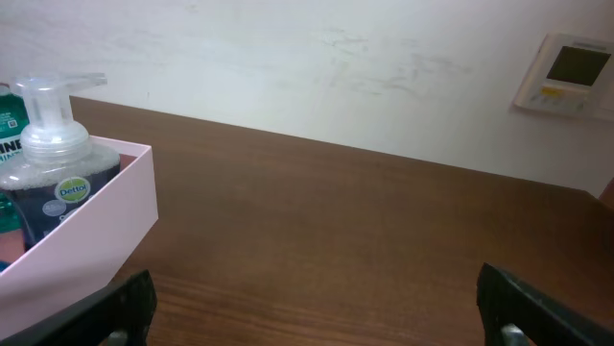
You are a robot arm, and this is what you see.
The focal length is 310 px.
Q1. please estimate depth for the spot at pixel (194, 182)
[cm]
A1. 43.4

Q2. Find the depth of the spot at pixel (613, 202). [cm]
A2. 61.1

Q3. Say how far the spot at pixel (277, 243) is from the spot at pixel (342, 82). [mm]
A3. 357

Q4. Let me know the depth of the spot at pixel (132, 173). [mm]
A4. 285

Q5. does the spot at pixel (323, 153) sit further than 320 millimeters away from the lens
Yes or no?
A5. yes

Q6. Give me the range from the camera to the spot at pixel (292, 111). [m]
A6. 0.621

